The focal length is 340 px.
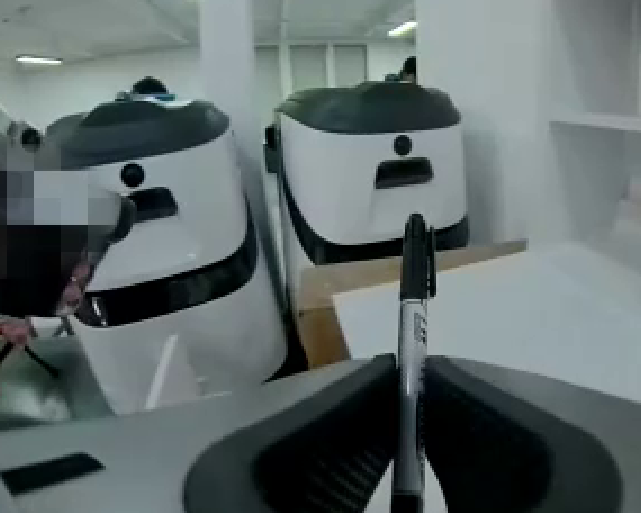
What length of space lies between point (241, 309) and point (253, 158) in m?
0.771

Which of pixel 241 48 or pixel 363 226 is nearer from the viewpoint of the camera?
pixel 363 226

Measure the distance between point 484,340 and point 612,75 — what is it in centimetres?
53.0

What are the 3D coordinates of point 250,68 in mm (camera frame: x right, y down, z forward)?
(-349, -826, 1405)

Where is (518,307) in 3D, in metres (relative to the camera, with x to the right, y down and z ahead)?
(0.270, 0.080, 0.423)

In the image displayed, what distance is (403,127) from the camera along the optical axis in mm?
805

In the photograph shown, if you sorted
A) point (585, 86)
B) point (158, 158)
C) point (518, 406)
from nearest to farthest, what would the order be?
point (518, 406), point (585, 86), point (158, 158)

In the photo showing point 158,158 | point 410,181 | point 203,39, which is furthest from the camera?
point 203,39

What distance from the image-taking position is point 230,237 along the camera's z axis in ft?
3.047

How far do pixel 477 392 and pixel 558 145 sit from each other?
0.540 meters

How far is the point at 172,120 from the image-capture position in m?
0.774

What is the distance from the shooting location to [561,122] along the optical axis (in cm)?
40.1

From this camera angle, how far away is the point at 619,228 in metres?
0.525

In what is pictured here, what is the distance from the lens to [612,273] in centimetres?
42.3

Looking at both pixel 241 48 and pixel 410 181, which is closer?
pixel 410 181

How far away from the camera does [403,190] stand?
2.865ft

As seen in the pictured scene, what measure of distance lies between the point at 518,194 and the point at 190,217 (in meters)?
0.922

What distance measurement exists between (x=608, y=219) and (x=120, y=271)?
1.116m

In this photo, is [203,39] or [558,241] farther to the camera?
[203,39]

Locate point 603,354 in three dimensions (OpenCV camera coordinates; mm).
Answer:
(319, 131, 309)

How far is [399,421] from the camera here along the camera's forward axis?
10.8 centimetres

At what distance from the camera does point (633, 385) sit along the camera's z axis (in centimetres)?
25.9

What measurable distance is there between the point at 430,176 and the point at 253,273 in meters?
0.578
